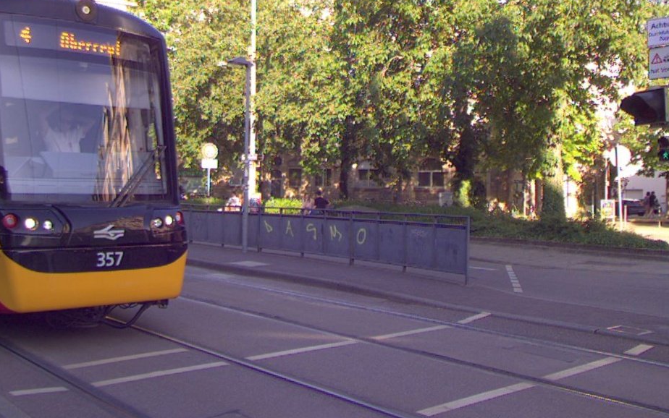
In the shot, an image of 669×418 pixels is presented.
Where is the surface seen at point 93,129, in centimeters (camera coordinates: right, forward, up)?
(-287, 832, 91)

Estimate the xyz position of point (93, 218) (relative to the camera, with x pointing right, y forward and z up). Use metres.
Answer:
(-2.26, 6.55, -0.09)

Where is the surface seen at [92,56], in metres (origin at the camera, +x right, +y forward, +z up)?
(-2.54, 7.29, 1.54)

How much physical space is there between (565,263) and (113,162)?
11.1 meters

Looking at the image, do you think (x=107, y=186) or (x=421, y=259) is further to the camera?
(x=421, y=259)

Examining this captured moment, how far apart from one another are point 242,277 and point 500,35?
8.22m

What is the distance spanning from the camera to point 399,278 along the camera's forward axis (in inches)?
409

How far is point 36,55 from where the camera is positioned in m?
6.90

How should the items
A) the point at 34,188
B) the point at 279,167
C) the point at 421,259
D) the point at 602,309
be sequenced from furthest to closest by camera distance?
the point at 279,167 → the point at 421,259 → the point at 602,309 → the point at 34,188

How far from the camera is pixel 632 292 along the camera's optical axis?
10.4 meters

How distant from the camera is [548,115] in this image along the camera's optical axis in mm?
18749

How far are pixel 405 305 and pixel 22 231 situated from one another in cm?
471

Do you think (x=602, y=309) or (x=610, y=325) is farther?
(x=602, y=309)

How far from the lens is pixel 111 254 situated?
6.63 metres

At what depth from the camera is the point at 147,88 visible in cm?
801

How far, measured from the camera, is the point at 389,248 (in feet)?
40.5

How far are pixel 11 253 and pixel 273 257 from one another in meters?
6.69

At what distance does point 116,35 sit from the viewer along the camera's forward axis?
7429 mm

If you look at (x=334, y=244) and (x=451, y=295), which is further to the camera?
(x=334, y=244)

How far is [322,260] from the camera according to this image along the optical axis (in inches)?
473

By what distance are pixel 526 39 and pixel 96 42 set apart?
14.0 meters

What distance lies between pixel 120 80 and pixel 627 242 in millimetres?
14026

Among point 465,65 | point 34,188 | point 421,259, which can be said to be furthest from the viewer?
point 465,65
